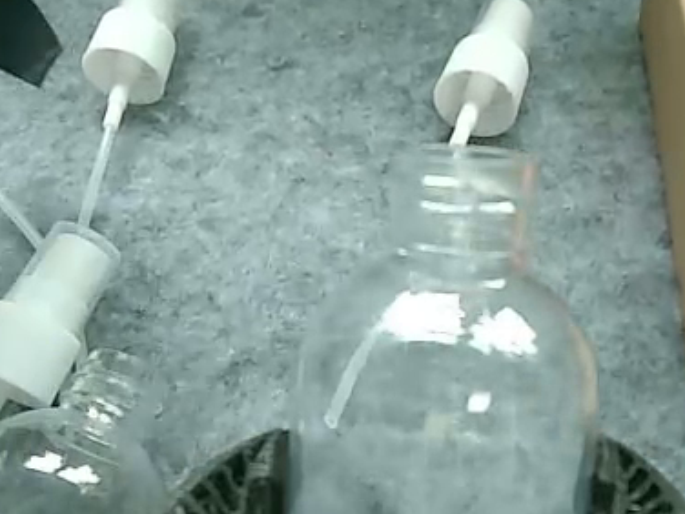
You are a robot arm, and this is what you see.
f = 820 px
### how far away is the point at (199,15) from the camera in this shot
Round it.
About 27 centimeters

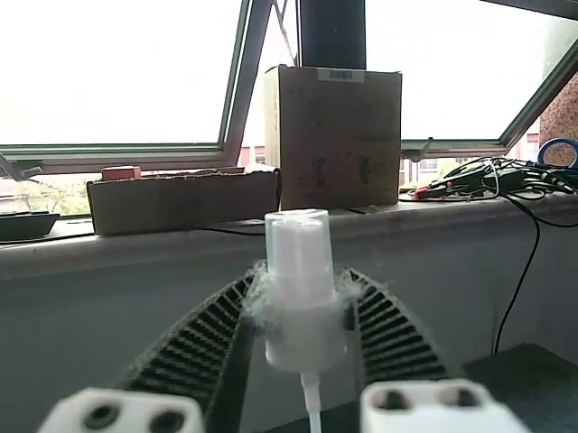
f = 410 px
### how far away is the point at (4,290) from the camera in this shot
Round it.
About 38 centimeters

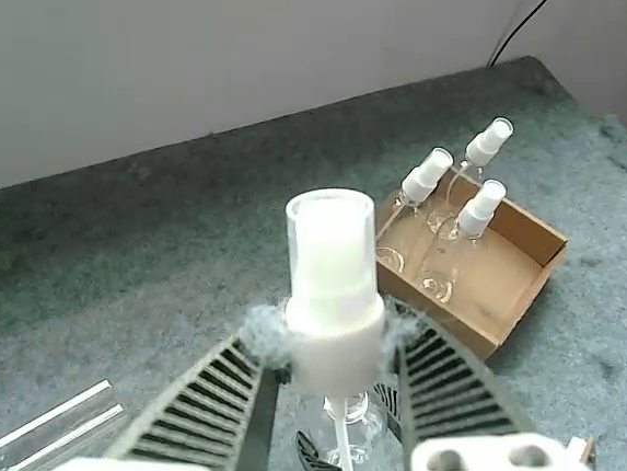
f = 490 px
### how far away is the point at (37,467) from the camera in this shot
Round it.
About 35 centimeters

